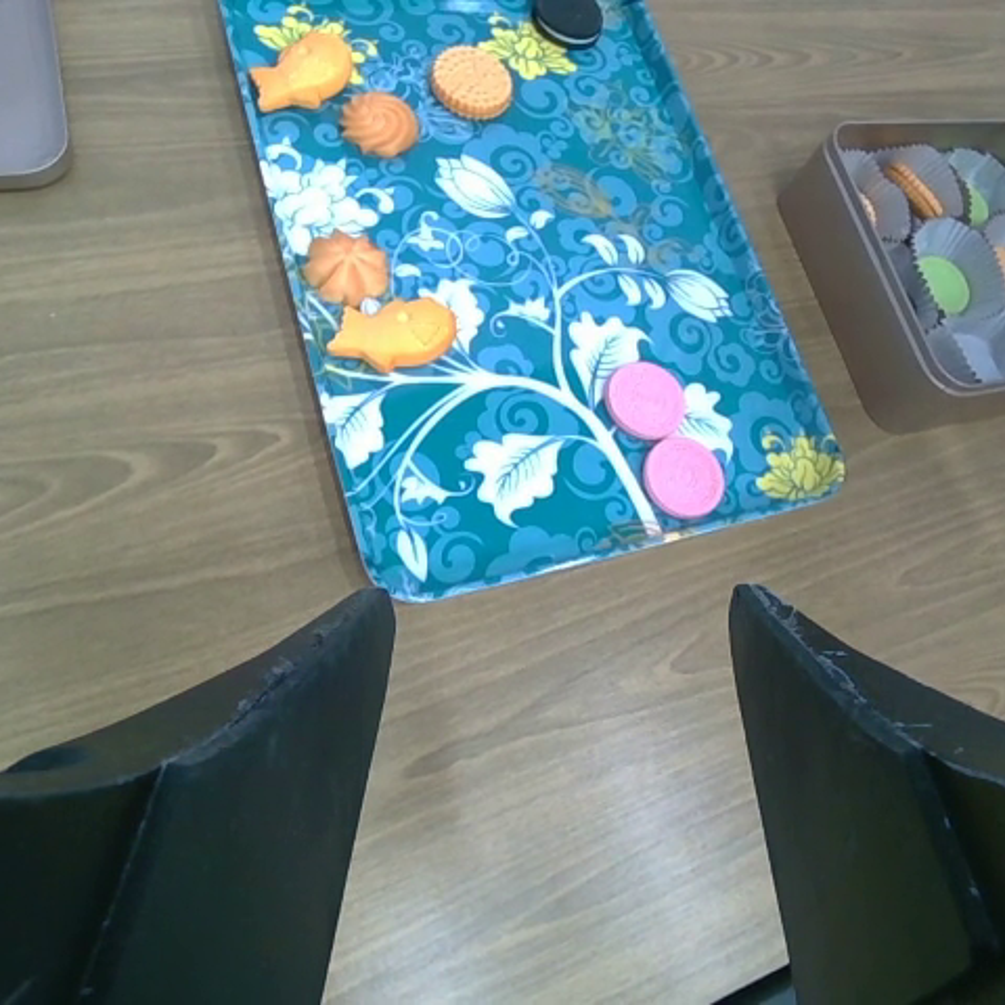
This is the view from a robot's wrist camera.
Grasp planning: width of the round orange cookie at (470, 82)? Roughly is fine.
47 millimeters.
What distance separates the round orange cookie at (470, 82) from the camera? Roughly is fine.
461 millimeters.
